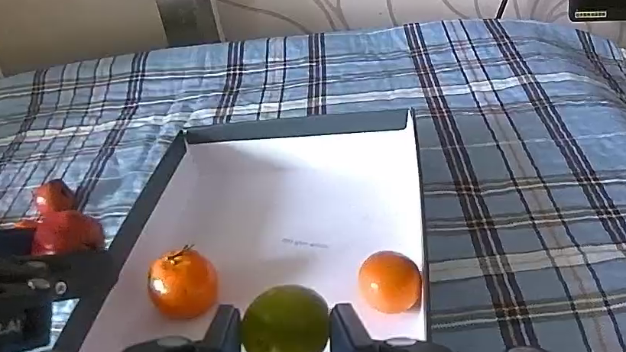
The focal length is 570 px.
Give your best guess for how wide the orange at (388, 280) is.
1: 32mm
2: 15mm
1
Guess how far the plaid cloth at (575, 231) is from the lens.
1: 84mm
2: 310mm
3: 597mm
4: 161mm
2
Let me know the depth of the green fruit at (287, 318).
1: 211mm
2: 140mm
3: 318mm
2
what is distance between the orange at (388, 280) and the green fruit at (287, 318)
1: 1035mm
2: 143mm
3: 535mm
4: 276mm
2
